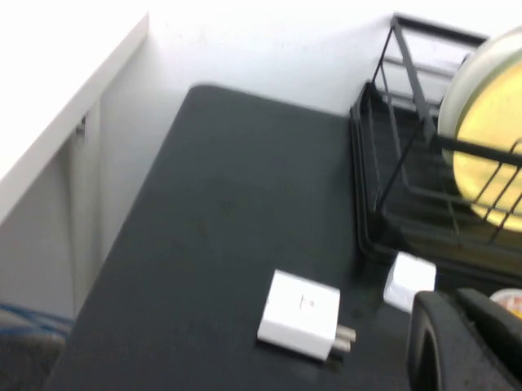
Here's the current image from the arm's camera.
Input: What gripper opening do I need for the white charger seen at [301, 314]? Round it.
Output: 7 cm.
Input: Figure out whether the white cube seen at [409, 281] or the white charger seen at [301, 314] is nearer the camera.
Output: The white charger.
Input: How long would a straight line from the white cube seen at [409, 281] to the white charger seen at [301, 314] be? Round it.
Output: 11 cm.
